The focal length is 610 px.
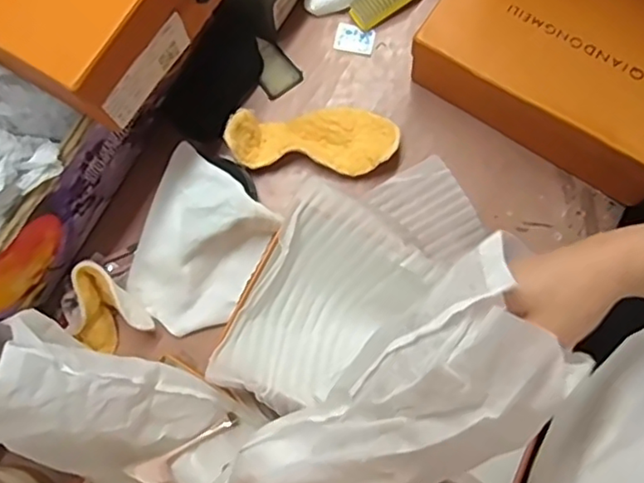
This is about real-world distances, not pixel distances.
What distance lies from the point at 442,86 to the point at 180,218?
0.310m

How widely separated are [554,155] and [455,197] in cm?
11.8

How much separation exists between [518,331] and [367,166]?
1.180 ft

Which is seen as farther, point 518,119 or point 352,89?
point 352,89

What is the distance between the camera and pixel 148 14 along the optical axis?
484 mm

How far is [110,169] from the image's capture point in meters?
0.629

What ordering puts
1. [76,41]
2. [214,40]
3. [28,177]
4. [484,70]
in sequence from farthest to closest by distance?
1. [214,40]
2. [484,70]
3. [28,177]
4. [76,41]

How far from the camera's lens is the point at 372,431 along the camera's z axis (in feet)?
1.159

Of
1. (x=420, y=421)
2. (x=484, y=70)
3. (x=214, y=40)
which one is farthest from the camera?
(x=214, y=40)

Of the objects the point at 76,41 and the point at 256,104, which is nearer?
the point at 76,41

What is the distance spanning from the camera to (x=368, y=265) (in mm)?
557

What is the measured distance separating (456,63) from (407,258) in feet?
0.679

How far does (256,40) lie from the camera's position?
27.25 inches

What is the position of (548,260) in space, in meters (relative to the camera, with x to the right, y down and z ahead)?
(0.136, 0.011, 0.351)

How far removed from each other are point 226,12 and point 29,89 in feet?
0.759

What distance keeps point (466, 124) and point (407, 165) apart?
8.6 cm

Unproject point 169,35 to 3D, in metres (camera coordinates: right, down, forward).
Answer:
(-0.125, -0.173, 0.516)

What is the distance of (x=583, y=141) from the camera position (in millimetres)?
574

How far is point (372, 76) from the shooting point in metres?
0.690

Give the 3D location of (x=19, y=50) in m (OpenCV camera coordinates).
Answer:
(-0.218, -0.141, 0.463)

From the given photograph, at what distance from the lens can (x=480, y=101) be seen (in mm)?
623

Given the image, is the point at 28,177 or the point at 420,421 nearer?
the point at 420,421

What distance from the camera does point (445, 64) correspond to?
60.4 centimetres
